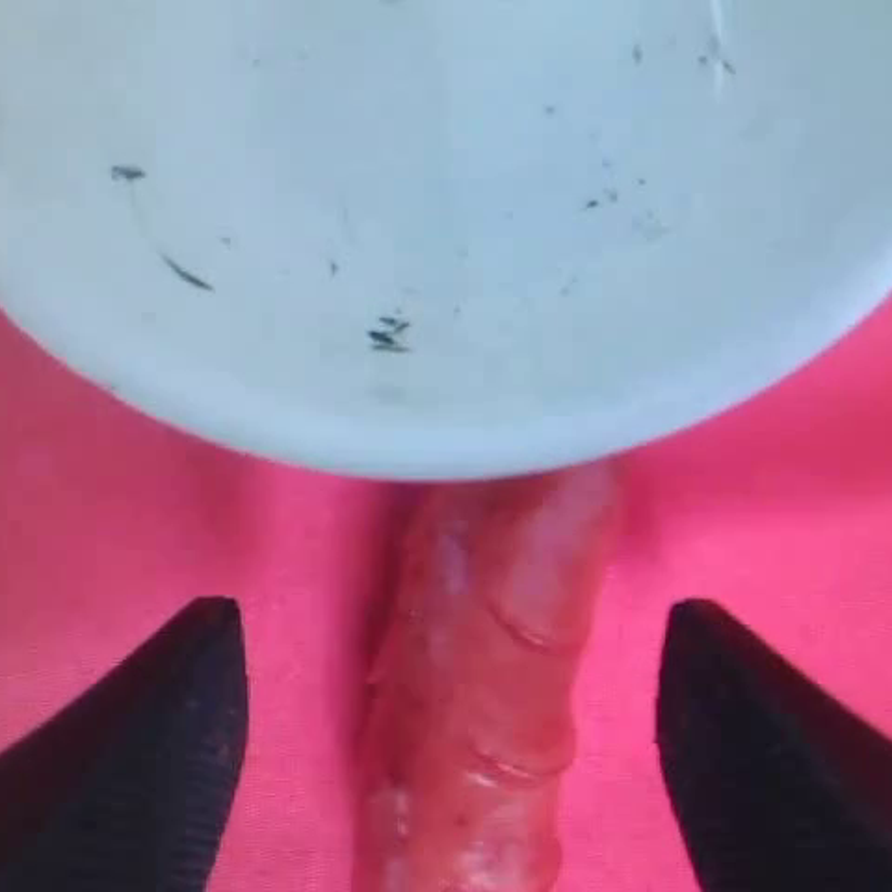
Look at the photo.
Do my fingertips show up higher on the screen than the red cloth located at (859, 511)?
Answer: No.
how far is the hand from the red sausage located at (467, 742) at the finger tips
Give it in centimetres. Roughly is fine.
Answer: About 1 centimeter.
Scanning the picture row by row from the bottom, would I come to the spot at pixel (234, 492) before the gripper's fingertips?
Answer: No.
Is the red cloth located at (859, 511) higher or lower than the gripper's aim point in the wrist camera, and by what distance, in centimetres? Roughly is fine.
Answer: 1 centimeter up.
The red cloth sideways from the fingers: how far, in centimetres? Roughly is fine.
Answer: 6 centimeters right.
